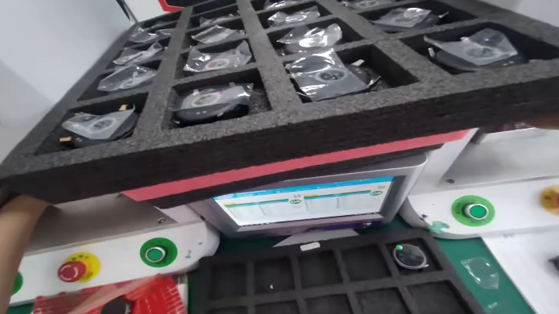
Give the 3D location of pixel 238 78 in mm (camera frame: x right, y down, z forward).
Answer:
(-27, -68, 166)

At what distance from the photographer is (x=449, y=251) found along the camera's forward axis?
1.330ft

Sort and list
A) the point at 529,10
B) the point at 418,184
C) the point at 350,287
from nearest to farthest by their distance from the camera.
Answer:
the point at 529,10
the point at 350,287
the point at 418,184

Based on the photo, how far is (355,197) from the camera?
1.136 ft

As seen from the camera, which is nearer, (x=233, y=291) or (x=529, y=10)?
(x=529, y=10)

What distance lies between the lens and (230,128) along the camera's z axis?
0.393 ft

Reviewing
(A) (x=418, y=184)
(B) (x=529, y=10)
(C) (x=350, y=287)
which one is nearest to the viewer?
(B) (x=529, y=10)

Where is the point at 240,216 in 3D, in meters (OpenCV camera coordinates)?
(-0.058, 0.115, 0.376)

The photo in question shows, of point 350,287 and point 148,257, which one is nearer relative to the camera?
point 350,287

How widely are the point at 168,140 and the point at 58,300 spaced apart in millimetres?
501

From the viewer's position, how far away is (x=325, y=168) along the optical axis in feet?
0.857

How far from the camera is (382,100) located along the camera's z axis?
118mm

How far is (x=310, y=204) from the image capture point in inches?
13.79

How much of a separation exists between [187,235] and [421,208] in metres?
0.367

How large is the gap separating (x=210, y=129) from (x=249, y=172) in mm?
119

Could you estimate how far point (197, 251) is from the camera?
1.337 feet

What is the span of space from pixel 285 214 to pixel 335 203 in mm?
76

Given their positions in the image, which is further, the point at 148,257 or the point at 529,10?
the point at 148,257

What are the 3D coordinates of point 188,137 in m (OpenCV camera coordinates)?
(-0.043, -0.012, 0.120)

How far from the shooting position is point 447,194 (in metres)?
0.392

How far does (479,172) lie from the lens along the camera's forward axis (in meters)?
0.404

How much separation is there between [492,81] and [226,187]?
0.722 feet

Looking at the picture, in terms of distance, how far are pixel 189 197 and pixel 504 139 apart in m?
0.497
